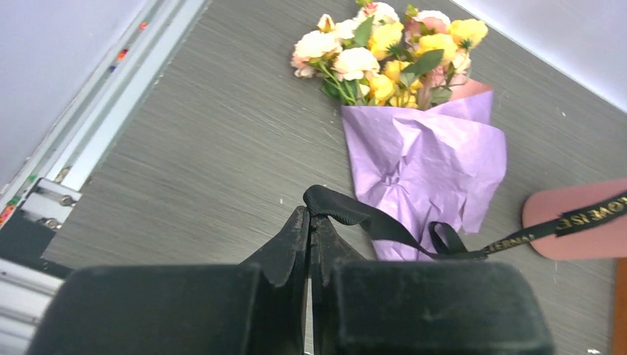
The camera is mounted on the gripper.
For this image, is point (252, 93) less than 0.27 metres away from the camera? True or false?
false
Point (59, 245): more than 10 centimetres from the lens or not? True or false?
true
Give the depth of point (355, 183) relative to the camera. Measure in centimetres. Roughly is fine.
The depth is 47 centimetres.
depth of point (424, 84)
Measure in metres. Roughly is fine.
I'd say 0.49 metres.
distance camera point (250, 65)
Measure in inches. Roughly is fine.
Looks like 19 inches.
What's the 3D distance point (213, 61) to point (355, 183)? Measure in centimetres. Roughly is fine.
27 centimetres or so.
